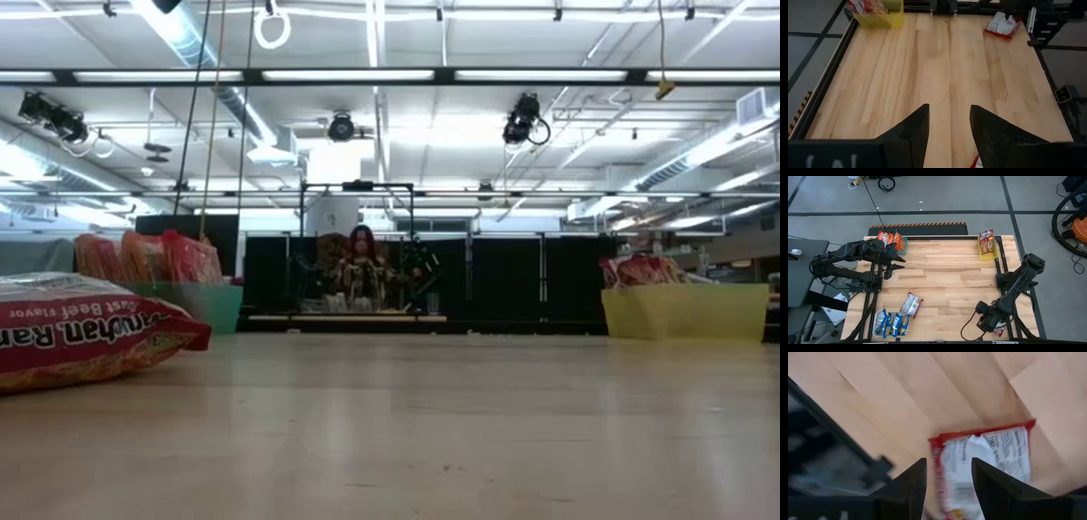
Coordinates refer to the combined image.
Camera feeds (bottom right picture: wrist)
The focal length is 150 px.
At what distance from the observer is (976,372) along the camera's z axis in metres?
0.161

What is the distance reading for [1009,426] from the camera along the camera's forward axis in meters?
0.171

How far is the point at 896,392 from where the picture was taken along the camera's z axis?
18.0 centimetres

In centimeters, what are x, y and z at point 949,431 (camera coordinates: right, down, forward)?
(1.5, -0.6, 18.9)

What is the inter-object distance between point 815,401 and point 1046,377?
274 mm

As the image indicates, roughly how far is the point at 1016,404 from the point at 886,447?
0.554ft

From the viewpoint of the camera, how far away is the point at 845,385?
0.610 ft

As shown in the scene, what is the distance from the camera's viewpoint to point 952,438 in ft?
0.549

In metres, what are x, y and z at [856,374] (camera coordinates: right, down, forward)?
(-0.095, -0.072, 0.179)

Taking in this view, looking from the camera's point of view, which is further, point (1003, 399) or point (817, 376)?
point (817, 376)

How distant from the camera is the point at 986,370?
0.159 meters

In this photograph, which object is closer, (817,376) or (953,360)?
(953,360)

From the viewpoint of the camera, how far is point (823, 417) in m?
0.207

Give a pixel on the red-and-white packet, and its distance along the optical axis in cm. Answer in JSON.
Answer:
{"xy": [1004, 453], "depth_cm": 16.1}

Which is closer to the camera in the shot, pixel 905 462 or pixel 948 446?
pixel 948 446

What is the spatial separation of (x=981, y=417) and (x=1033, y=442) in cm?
6.7

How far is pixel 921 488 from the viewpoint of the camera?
8.2cm

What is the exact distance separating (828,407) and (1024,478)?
254mm
